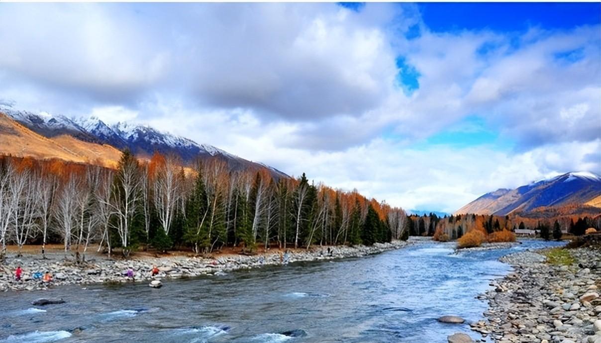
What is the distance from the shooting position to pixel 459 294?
93.9ft

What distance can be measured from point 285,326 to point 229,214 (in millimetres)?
46600

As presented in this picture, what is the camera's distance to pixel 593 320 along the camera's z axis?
16922 millimetres

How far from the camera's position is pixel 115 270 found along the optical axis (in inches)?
1481

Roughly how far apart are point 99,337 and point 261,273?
24476 mm

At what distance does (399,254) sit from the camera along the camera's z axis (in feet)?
241

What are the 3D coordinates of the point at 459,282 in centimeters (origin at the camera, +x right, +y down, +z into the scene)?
(1397, 973, 3550)

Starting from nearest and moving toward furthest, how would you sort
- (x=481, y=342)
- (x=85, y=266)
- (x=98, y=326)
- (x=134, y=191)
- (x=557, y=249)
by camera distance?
(x=481, y=342) < (x=98, y=326) < (x=85, y=266) < (x=134, y=191) < (x=557, y=249)

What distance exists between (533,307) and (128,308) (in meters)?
22.5

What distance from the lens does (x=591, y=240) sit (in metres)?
62.0

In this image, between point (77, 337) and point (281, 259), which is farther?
point (281, 259)

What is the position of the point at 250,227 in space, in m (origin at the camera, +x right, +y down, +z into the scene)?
(-7.58, 8.65, 61.84)

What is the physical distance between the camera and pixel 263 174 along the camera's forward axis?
3120 inches

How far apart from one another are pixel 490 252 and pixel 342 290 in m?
57.6

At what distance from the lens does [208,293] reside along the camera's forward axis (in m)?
29.0

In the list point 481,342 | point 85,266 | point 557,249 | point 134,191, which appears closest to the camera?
point 481,342

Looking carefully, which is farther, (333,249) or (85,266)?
(333,249)

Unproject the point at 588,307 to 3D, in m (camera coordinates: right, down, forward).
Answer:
(14.00, 6.61, 19.61)

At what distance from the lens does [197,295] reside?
2788cm

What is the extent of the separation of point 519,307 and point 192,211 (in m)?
43.3

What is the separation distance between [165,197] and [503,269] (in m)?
46.3

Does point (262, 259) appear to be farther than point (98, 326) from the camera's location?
Yes

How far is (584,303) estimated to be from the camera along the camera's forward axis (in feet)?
67.0
